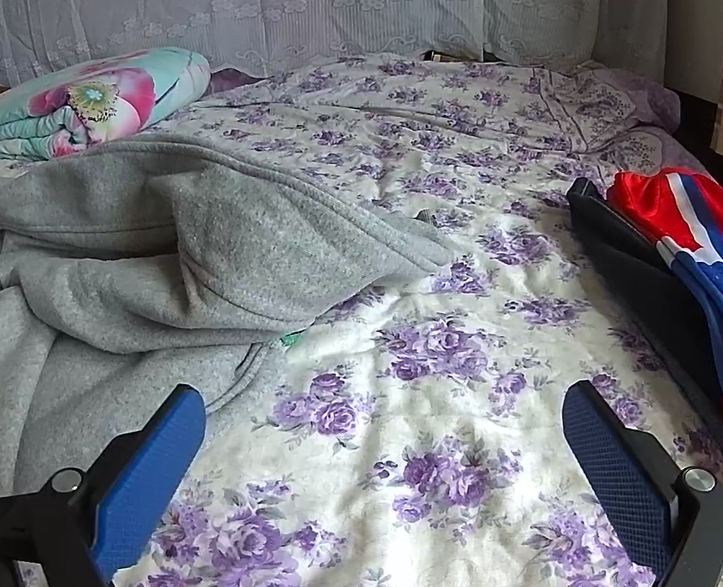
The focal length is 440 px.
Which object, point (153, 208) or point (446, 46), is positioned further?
point (446, 46)

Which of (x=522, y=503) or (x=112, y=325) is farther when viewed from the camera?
(x=112, y=325)

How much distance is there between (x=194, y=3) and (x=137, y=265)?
2.807 ft

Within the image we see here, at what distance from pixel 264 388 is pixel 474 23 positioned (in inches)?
31.72

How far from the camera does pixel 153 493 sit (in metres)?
0.08

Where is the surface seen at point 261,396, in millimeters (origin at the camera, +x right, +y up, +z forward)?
(-51, -53, 219)

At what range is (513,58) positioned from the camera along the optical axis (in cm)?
76.8

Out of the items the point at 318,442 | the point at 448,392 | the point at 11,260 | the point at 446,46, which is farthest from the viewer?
the point at 446,46

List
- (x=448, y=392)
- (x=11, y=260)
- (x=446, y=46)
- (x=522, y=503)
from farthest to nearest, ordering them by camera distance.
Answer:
1. (x=446, y=46)
2. (x=11, y=260)
3. (x=448, y=392)
4. (x=522, y=503)

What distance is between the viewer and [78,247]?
10.89 inches

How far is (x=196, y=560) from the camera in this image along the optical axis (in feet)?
0.47

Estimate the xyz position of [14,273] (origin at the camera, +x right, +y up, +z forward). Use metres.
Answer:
(-0.244, 0.009, 0.240)

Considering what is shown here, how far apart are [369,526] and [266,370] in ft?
0.33

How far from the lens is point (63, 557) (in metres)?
0.05

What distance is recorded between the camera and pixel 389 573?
5.81 inches

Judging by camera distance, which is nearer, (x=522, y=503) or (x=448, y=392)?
(x=522, y=503)

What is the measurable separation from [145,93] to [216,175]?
0.59m

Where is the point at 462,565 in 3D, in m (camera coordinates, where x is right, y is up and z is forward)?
(0.038, -0.110, 0.150)

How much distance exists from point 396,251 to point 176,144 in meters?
0.15

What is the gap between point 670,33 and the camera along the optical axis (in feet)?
2.25

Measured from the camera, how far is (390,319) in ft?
0.94

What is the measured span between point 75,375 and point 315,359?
0.14 meters

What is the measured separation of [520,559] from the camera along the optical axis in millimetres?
149
